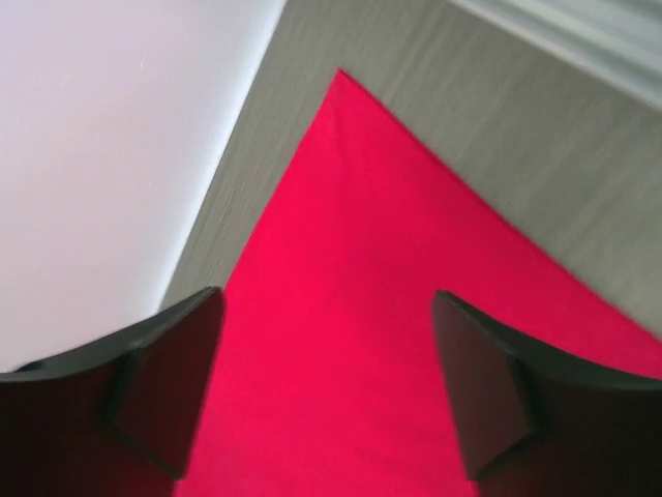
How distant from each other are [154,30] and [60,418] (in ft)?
1.13

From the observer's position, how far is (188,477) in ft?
1.72

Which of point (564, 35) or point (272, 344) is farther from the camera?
point (272, 344)

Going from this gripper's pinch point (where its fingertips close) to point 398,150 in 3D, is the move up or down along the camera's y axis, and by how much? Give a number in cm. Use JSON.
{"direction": "up", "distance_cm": 9.2}

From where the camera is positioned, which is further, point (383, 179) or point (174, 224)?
point (174, 224)

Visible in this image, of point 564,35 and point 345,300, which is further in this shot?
point 345,300

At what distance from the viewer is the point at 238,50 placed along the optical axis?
15.00 inches

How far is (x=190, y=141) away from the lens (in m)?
0.41

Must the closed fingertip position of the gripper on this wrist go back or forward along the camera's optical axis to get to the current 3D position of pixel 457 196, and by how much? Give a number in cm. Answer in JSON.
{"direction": "forward", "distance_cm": 13.5}

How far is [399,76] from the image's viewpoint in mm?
305

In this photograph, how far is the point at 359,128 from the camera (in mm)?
329

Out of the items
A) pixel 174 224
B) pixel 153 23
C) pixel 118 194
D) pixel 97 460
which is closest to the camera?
pixel 97 460

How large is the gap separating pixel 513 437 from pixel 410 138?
251 millimetres

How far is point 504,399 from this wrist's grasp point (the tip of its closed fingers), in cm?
7.5

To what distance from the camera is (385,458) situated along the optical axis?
33.9 cm

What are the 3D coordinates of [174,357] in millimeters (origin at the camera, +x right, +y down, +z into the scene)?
(-41, 29, 106)

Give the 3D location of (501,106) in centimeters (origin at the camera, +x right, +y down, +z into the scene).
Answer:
(11.0, -9.3, 26.3)

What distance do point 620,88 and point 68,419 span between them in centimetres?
28.6

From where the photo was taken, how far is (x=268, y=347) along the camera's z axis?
0.41 m

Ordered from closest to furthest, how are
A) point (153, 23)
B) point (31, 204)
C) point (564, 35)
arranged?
1. point (564, 35)
2. point (153, 23)
3. point (31, 204)

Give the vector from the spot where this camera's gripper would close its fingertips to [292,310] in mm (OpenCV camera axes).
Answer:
(-36, 42, 240)

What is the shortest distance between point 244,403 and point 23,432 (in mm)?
414

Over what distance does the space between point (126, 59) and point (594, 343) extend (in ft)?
1.29

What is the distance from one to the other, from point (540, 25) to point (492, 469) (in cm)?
26.0

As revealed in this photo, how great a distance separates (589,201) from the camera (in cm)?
23.8

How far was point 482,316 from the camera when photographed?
11.4 centimetres

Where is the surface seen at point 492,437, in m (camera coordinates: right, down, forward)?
(0.038, 0.044, 0.094)
